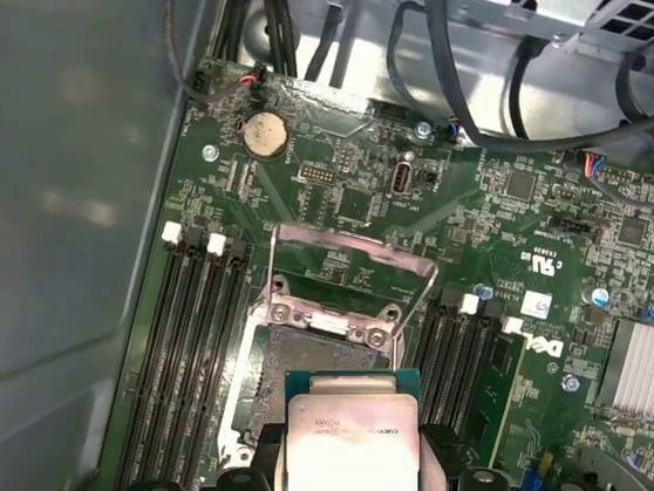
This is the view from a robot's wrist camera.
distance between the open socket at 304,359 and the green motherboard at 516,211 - 12.3 centimetres
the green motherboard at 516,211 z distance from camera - 22.3 centimetres
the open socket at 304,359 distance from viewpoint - 21.8 centimetres
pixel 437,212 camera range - 22.3 centimetres
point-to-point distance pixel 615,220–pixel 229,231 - 18.6 centimetres
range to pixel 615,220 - 22.3 centimetres
